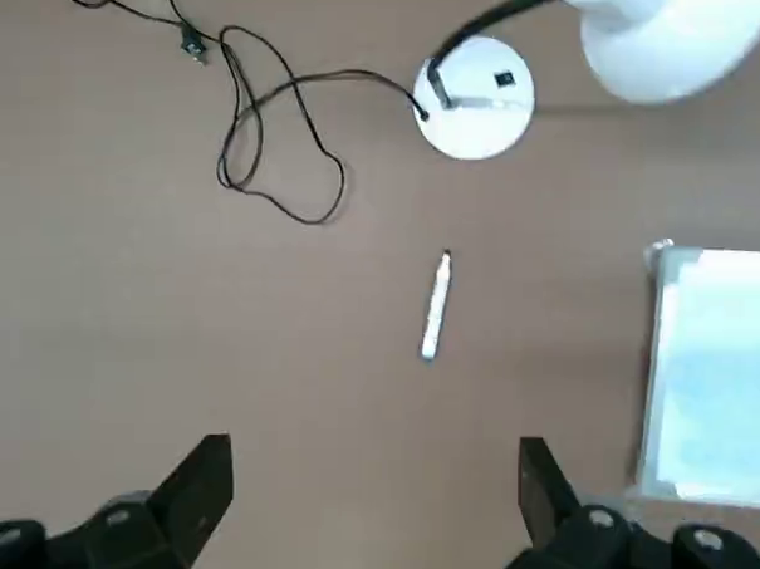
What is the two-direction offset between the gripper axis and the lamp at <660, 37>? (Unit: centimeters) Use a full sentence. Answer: Aligning the claw with the lamp at <660, 37> in the gripper's own frame takes 16.0 centimeters to the right and 18.2 centimeters up.
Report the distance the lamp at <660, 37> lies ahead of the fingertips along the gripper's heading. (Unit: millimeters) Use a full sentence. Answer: Along the tool axis, the lamp at <660, 37> sits beyond the tool tip by 162 millimeters.
